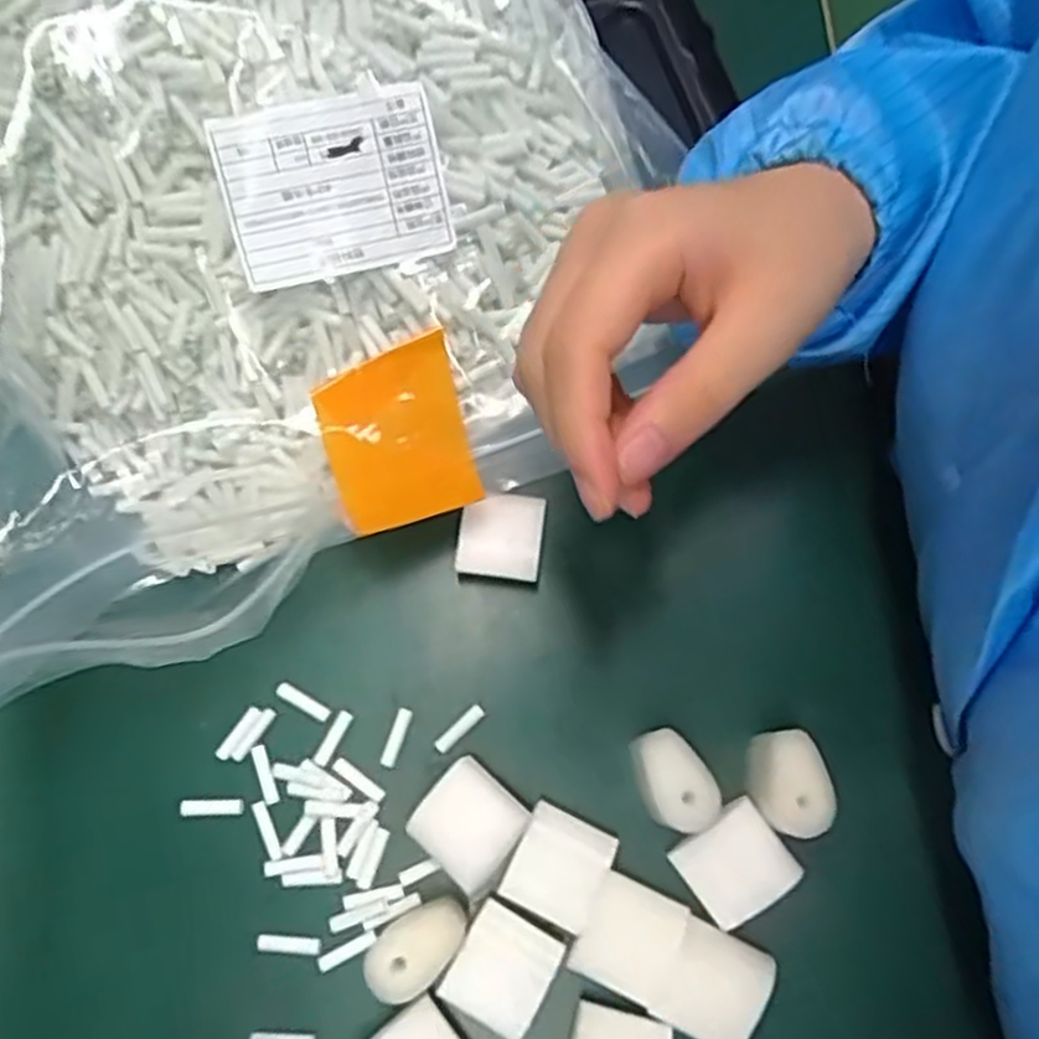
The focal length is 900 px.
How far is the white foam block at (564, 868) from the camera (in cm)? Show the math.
Edges: (581, 820), (534, 916)
Real size ≈ 3.9 cm
Size in pixels = √((581 - 534)² + (916 - 820)²) = 107 px
Depth = focal length × real size / size in pixels = 900 × 3.9 / 107 = 32.8 cm
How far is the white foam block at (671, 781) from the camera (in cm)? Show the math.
Edges: (650, 731), (700, 833)
Real size ≈ 4.2 cm
Size in pixels = √((700 - 650)² + (833 - 731)²) = 114 px
Depth = focal length × real size / size in pixels = 900 × 4.2 / 114 = 33.2 cm
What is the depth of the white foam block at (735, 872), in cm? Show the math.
Edges: (706, 829), (768, 909)
Real size ≈ 3.7 cm
Size in pixels = √((768 - 706)² + (909 - 829)²) = 101 px
Depth = focal length × real size / size in pixels = 900 × 3.7 / 101 = 33.0 cm
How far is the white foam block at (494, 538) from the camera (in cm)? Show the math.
Edges: (457, 538), (542, 538)
Real size ≈ 3.5 cm
Size in pixels = 542 - 457 = 85 px
Depth = focal length × real size / size in pixels = 900 × 3.5 / 85 = 37.1 cm
